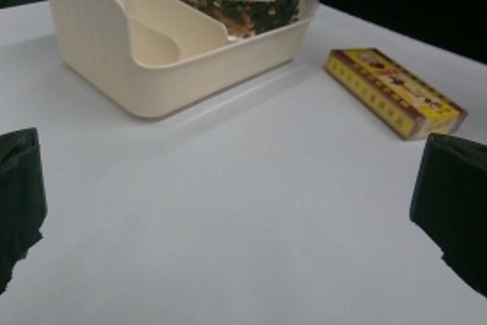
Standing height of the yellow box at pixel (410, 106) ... 2 cm.
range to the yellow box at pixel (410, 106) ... 31 cm.
